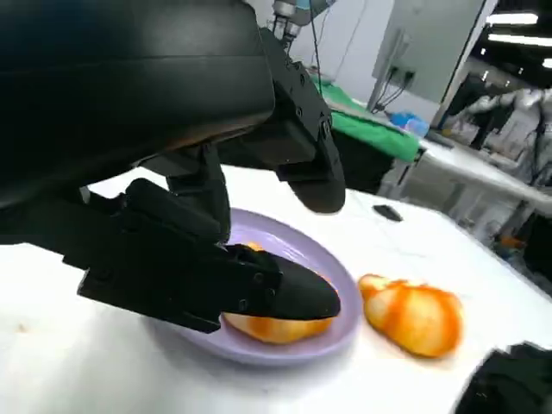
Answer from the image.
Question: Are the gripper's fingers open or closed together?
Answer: Open

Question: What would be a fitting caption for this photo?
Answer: Black robot gripper over a table

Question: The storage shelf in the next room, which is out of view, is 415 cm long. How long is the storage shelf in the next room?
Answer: 415 cm

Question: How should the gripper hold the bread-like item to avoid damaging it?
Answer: Gently, with a light squeeze

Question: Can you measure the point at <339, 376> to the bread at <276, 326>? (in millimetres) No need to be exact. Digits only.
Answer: 63

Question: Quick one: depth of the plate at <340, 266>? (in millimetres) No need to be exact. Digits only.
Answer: 348

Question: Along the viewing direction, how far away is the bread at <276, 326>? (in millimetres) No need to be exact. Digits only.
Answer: 243

